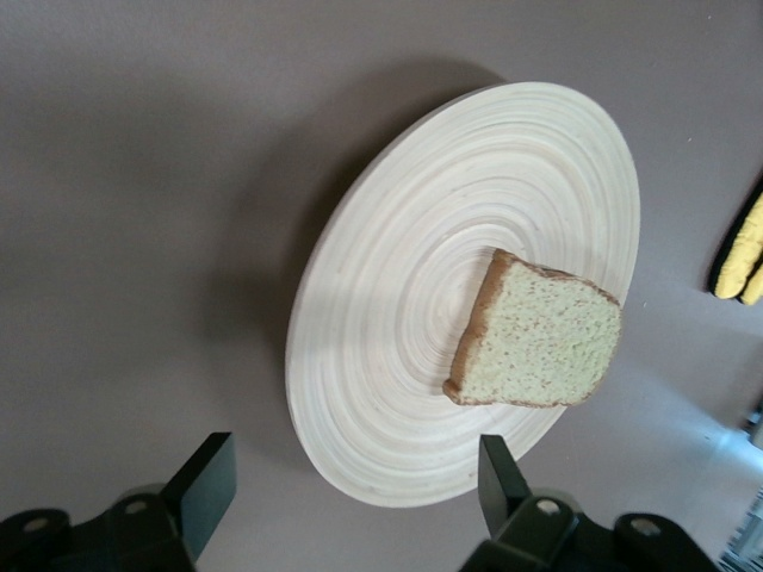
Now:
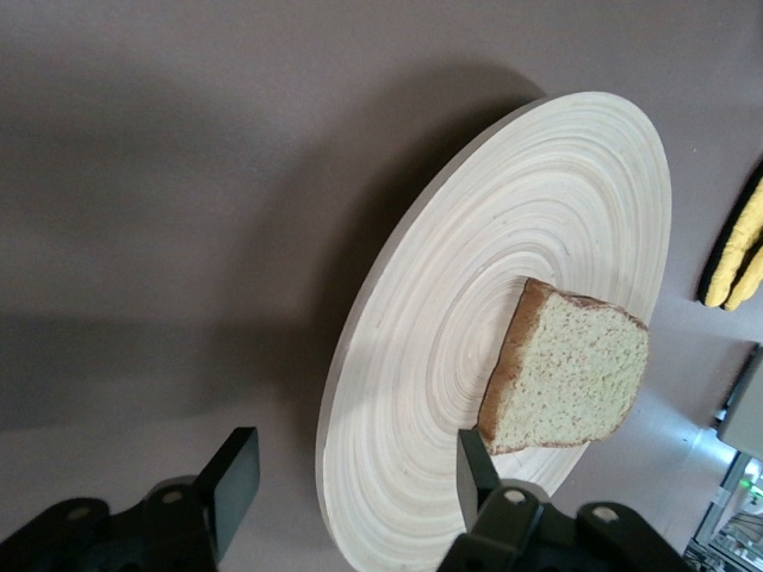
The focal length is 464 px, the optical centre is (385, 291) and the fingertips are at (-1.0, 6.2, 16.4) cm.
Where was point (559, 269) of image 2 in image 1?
[529, 243]
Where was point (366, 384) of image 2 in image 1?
[332, 323]
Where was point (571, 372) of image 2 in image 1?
[539, 337]
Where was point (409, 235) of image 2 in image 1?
[359, 196]
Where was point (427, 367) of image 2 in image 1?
[395, 319]
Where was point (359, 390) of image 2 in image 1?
[324, 327]
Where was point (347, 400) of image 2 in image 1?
[312, 335]
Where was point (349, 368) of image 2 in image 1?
[312, 305]
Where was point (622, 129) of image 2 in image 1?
[575, 116]
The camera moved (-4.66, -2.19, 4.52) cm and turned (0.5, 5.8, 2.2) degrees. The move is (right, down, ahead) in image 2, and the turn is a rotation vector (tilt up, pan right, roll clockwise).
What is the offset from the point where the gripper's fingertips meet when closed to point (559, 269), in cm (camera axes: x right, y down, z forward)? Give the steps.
In image 1: (529, 243)
Lens distortion: small
Without the rotation = (529, 243) rotated by (-0.5, -5.8, -2.2) degrees = (477, 244)
Disparity in x = 477 - 559 = -82 px
Pixels from centre = 477 - 385 = 92 px
Depth = (focal length · move right - pixels from centre · move ahead) / disparity = (464 · (-4.66) - 92 · 4.52) / (-82) = (-2162.24 - 415.84) / (-82) = -2578.08 / (-82) = 31.4 cm
Right of the camera = (x - centre x) · depth / focal length = (559 - 385) · 31.4 / 464 = 11.8 cm
Down from the camera = (y - centre y) · depth / focal length = (269 - 291) · 31.4 / 464 = -1.5 cm
Offset = (right, down, depth) - fingertips = (11.8, -1.5, 31.4) - (-1.0, 6.2, 16.4) = (12.8, -7.7, 15.0) cm
If I closed now, would that point be between the fingertips? no
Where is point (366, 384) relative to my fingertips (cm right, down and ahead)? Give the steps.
In image 1: (332, 323)
Lens distortion: small
Without the rotation = (332, 323) rotated by (-0.5, -5.8, -2.2) degrees = (285, 331)
Disparity in x = 285 - 366 = -81 px
Pixels from centre = 285 - 385 = -100 px
Depth = (focal length · move right - pixels from centre · move ahead) / disparity = (464 · (-4.66) - (-100) · 4.52) / (-81) = (-2162.24 - (-452)) / (-81) = -1710.24 / (-81) = 21.1 cm
Right of the camera = (x - centre x) · depth / focal length = (366 - 385) · 21.1 / 464 = -0.9 cm
Down from the camera = (y - centre y) · depth / focal length = (384 - 291) · 21.1 / 464 = 4.2 cm
Offset = (right, down, depth) - fingertips = (-0.9, 4.2, 21.1) - (-1.0, 6.2, 16.4) = (0.1, -2.0, 4.7) cm
If I closed now, would that point be between the fingertips? no
